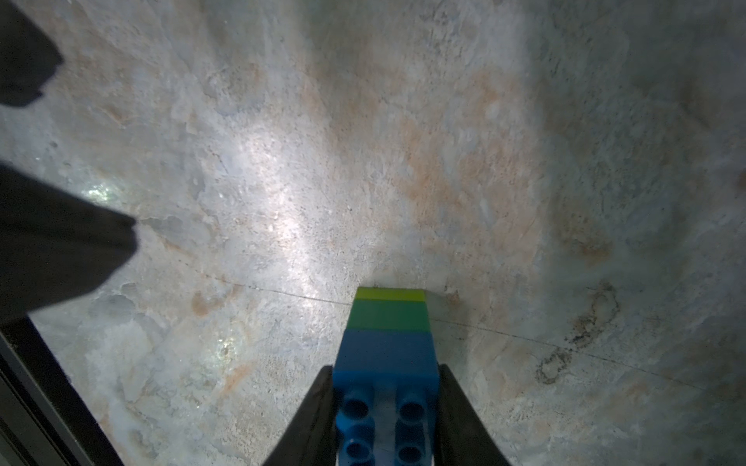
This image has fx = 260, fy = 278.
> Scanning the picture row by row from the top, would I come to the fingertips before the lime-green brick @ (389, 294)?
No.
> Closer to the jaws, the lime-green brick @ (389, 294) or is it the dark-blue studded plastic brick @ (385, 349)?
The closer one is the dark-blue studded plastic brick.
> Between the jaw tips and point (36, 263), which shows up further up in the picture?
In the picture, point (36, 263) appears further up.
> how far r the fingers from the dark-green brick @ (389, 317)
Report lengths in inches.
approx 0.8 inches
